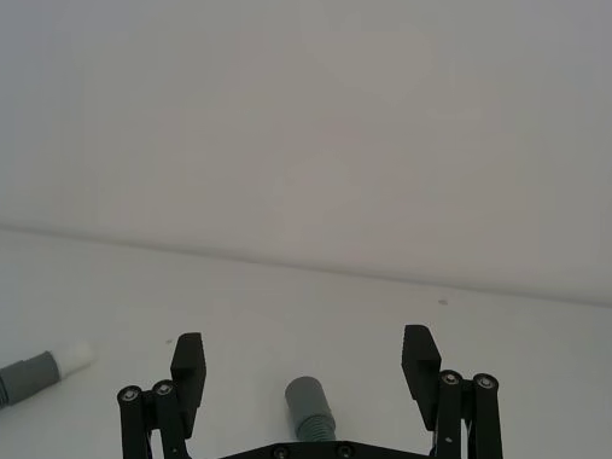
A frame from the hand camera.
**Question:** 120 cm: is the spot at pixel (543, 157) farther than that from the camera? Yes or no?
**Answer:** no

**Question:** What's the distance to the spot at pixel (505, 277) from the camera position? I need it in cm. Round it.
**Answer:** 53 cm

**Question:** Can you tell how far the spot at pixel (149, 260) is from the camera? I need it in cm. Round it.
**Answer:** 54 cm

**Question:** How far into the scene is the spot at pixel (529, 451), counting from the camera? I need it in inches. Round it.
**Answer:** 13 in

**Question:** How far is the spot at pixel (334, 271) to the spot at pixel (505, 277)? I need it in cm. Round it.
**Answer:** 19 cm

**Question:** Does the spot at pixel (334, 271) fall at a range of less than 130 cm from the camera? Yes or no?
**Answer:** yes

